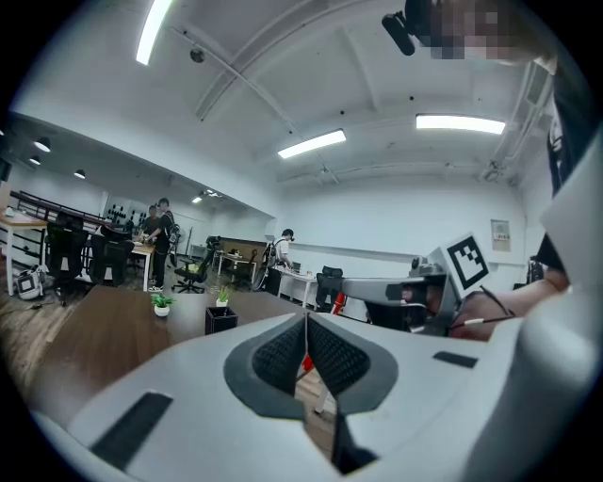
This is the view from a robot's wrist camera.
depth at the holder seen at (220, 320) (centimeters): 39
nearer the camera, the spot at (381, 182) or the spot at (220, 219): spot at (381, 182)
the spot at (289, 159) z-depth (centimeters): 309
